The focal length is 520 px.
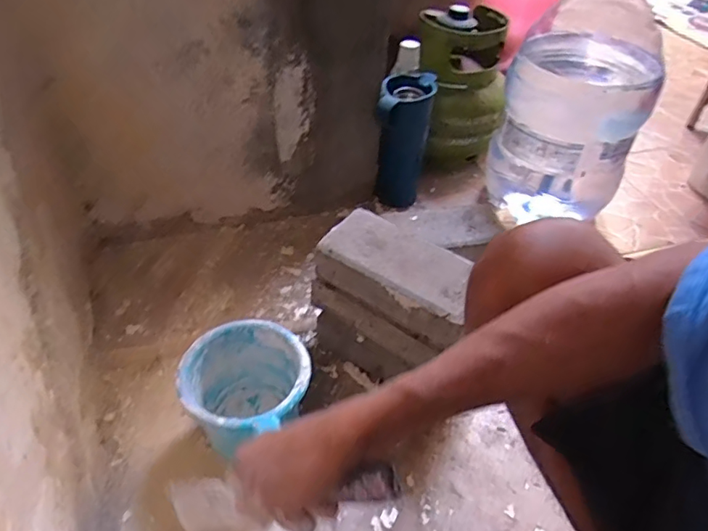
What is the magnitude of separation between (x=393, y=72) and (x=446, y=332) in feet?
1.848

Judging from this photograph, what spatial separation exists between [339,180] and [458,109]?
0.886ft

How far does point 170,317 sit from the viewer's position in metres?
0.805

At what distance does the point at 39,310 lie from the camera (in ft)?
1.837

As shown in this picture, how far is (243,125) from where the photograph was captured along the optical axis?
2.731 feet

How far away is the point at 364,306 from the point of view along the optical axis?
2.215 ft

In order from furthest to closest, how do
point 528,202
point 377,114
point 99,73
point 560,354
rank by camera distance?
point 528,202
point 377,114
point 99,73
point 560,354

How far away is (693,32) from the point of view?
185.0cm

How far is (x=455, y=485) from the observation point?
639mm

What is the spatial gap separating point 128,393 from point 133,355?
0.193 feet

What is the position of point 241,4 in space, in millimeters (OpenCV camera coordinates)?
(-152, -355, 715)

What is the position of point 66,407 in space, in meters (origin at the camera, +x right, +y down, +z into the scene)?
(-0.313, 0.155, 0.576)

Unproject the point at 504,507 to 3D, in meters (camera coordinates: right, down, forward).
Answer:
(0.180, 0.288, 0.621)

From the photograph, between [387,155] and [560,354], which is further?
[387,155]

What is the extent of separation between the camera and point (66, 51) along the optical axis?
0.683 metres

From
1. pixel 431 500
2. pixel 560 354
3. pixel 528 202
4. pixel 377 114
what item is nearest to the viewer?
pixel 560 354

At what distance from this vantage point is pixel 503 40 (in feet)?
3.283

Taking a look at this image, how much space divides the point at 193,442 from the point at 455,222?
1.733 ft

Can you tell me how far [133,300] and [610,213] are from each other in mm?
901

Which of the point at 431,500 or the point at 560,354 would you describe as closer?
the point at 560,354

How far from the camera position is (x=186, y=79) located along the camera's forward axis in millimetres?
753

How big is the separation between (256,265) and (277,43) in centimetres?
35.2

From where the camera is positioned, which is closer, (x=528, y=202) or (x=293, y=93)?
(x=293, y=93)
